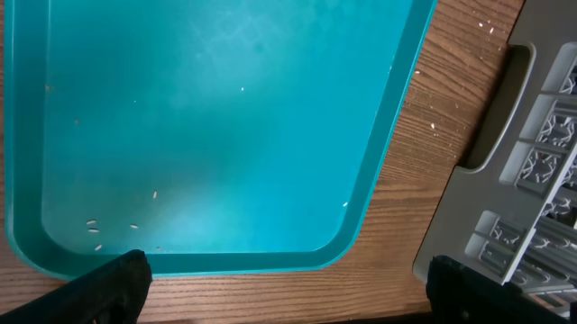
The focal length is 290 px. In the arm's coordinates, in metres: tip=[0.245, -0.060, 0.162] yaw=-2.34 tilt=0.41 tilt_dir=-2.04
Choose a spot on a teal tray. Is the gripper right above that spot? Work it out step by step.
Teal tray: at (201, 111)
Where the gripper would land: (210, 139)
Error right in the picture: about -0.005 m
Error up in the picture: about 0.024 m
Picture right, in the arm's axes = (cos(yaw), sin(yaw)) = (cos(-2.34), sin(-2.34)) = (-0.696, -0.718)
Picture up, in the arm's axes = (-sin(yaw), cos(yaw)) = (0.718, -0.696)
Move = error right * picture right + error up * picture up = -0.005 * (-0.696, -0.718) + 0.024 * (0.718, -0.696) = (0.021, -0.013) m
Goal = tip + move = (0.245, -0.060) + (0.021, -0.013) = (0.266, -0.073) m
Length of the move = sqrt(0.021^2 + (-0.013)^2) = 0.025 m
Lined up (within 0.02 m)? 0.025 >= 0.02, so no
